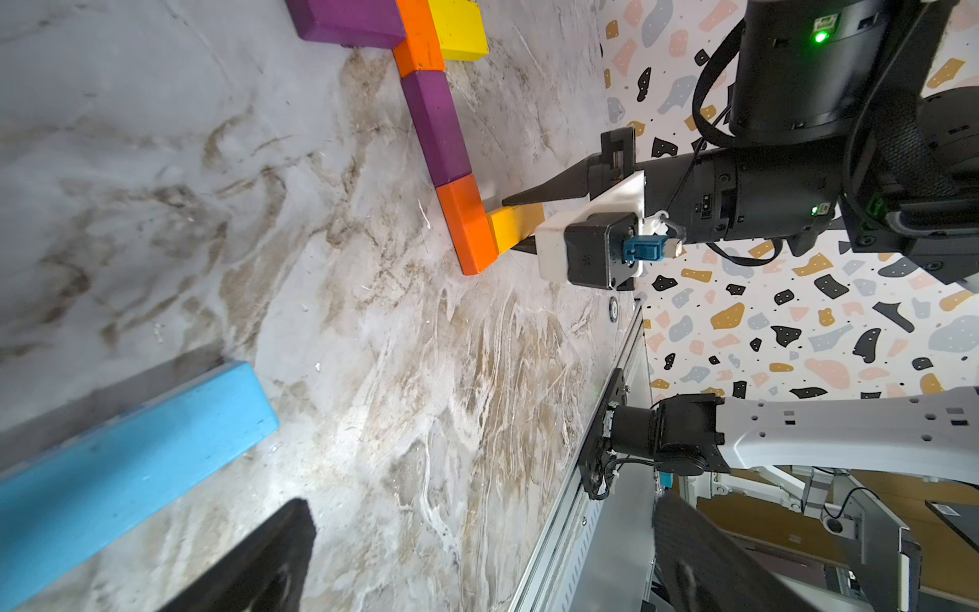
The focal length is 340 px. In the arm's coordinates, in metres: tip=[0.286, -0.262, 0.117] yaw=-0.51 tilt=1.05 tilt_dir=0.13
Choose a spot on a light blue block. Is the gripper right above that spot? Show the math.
Light blue block: pixel (122, 456)
Spot straight below the gripper: (297, 448)
Error right in the picture ~ -0.058 m
Error up in the picture ~ 0.013 m (as if seen from straight overhead; perspective puts the point's pixel below the landing spot)
Picture right, in the arm's axes = (cos(yaw), sin(yaw)) = (cos(-0.51), sin(-0.51)) = (0.873, -0.488)
Picture up, in the arm's axes = (-sin(yaw), cos(yaw)) = (0.488, 0.873)
Move = error right * picture right + error up * picture up = -0.058 * (0.873, -0.488) + 0.013 * (0.488, 0.873) = (-0.044, 0.040) m
Target = tip + move = (0.286, -0.262) + (-0.044, 0.040) = (0.242, -0.222) m
Distance to move = sqrt((-0.044)**2 + 0.040**2) = 0.059 m
Lined up (within 0.02 m)? 0.059 >= 0.02, so no
